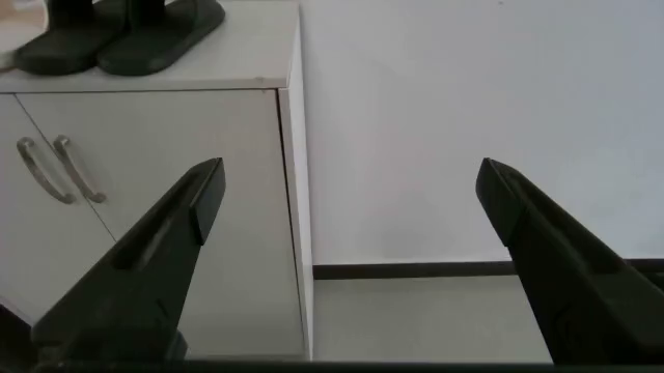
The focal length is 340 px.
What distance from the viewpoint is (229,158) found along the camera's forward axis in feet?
1.318

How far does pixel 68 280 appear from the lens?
23.27 inches

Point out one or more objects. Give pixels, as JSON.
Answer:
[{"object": "black slippers", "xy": [114, 29]}]

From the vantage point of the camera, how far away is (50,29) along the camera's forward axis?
39.8cm
